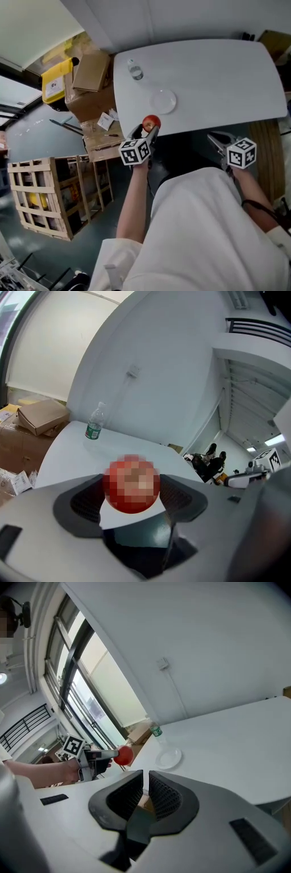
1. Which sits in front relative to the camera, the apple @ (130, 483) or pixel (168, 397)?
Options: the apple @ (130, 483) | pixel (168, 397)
the apple @ (130, 483)
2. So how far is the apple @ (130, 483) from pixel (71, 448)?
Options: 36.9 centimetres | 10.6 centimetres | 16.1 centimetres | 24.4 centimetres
36.9 centimetres
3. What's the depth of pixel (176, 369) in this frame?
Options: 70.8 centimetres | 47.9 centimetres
70.8 centimetres
